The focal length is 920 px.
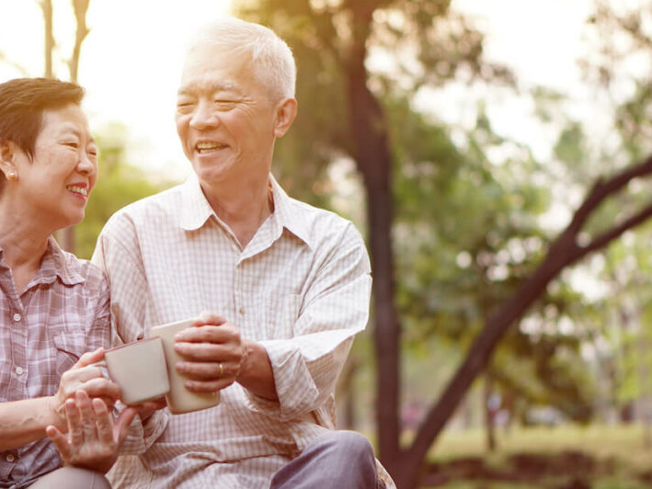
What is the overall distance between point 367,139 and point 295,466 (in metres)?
9.09

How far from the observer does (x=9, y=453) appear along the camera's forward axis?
7.26ft

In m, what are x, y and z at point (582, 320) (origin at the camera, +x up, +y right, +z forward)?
(-1.12, 3.80, 13.88)

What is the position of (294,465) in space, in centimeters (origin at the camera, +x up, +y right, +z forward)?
(-54, -8, 226)

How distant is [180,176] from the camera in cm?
1863

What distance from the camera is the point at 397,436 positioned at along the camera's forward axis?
10.9 metres

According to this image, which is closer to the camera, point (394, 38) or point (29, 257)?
point (29, 257)

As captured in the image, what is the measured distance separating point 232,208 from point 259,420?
2.25 ft

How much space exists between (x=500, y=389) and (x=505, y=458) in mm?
2281

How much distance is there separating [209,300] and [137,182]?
1489cm

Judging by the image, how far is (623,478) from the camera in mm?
16470

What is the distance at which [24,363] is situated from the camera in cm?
226

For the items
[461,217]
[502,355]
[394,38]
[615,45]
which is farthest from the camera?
[502,355]

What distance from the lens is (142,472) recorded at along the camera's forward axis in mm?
2583

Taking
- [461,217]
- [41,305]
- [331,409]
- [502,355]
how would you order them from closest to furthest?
[41,305], [331,409], [461,217], [502,355]

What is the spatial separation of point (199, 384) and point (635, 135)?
8337 mm

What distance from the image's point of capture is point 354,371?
20.6 metres

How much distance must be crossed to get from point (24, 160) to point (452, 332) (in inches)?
510

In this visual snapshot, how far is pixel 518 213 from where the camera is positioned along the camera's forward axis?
48.1ft

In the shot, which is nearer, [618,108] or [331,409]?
[331,409]

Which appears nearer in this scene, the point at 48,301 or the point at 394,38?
the point at 48,301

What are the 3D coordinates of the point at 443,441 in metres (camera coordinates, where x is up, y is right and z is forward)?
(-5.66, 3.37, 26.65)

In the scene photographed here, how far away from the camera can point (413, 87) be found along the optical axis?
11685mm
